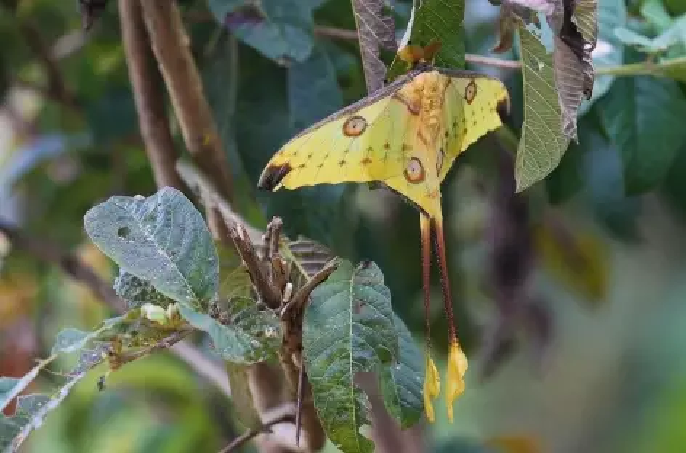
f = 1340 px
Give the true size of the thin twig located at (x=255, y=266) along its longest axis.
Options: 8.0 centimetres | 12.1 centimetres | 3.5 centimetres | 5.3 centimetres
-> 5.3 centimetres
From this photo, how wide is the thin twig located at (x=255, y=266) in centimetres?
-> 0.8 centimetres.
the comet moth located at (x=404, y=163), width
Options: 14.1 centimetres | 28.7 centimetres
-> 14.1 centimetres
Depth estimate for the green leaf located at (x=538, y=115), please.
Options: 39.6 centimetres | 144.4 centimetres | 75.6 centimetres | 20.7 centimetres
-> 75.6 centimetres
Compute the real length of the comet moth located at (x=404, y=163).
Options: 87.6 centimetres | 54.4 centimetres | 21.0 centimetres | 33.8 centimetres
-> 21.0 centimetres
